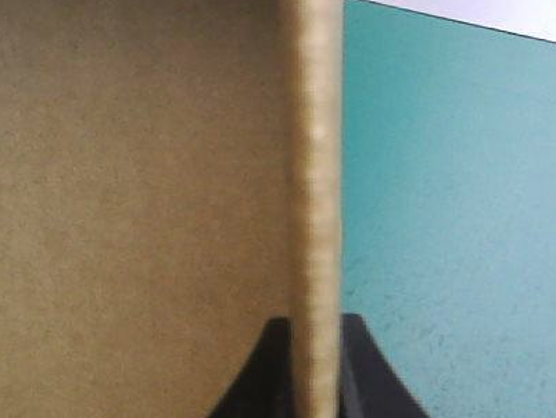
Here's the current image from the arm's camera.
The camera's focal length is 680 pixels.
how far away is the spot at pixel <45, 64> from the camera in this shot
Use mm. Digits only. 169
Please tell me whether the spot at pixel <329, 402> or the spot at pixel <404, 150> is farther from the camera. spot at pixel <404, 150>
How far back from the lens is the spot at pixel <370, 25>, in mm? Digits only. 526
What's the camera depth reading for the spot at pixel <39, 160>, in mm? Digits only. 173
